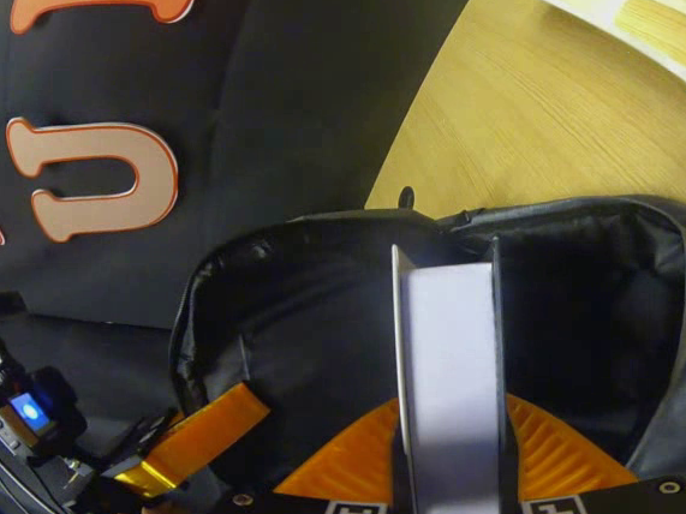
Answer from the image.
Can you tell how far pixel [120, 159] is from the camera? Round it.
Approximately 0.54 m
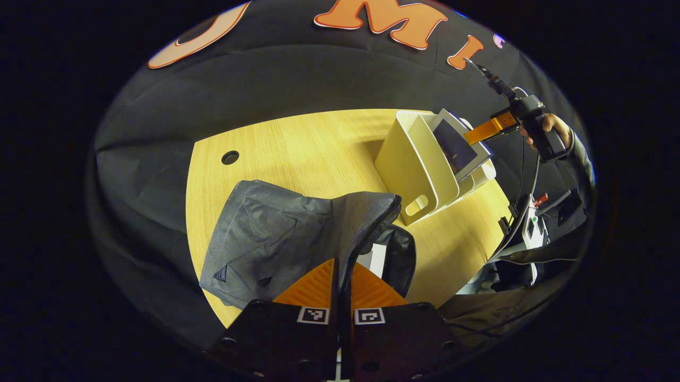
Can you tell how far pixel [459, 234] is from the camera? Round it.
Approximately 0.41 m
